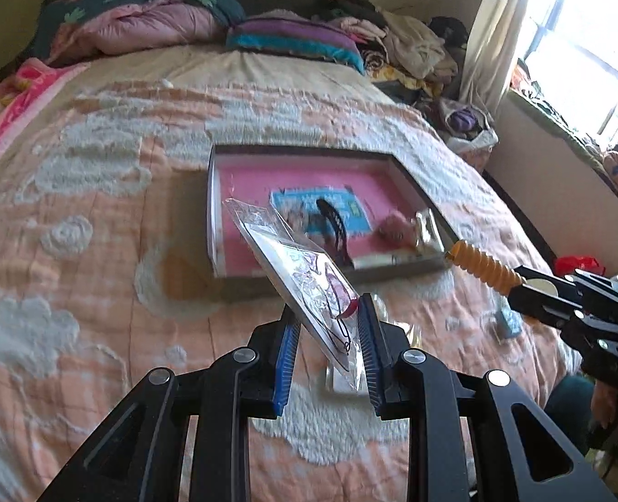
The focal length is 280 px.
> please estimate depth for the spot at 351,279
28.3 centimeters
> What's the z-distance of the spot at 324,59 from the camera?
99.6 centimeters
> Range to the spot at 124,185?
31.7 centimeters
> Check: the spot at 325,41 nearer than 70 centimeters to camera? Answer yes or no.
No
